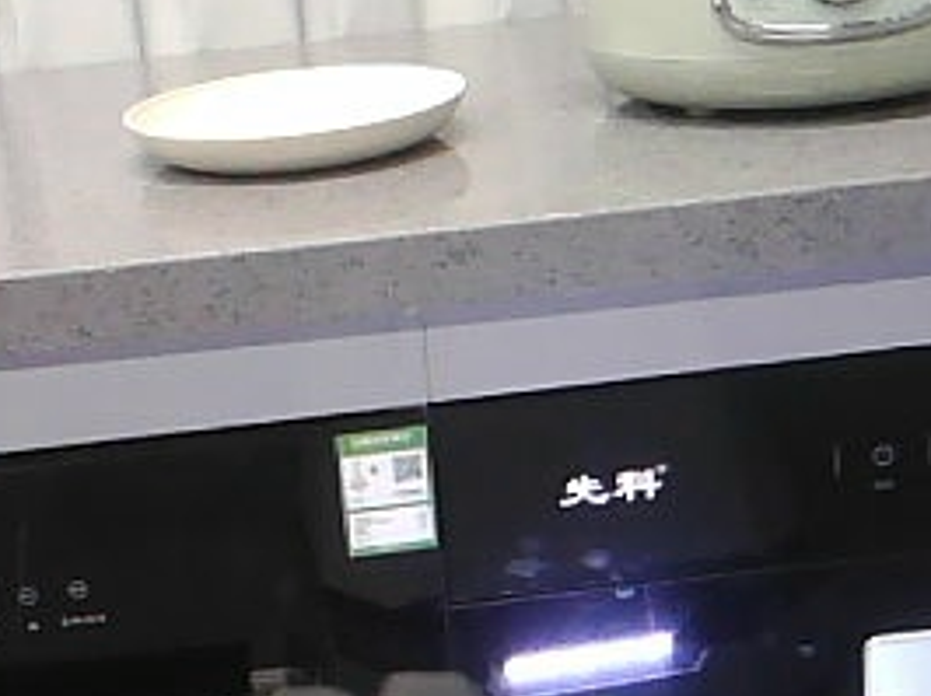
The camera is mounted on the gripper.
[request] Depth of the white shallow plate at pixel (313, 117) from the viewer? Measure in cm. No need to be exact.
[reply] It's about 104 centimetres away.
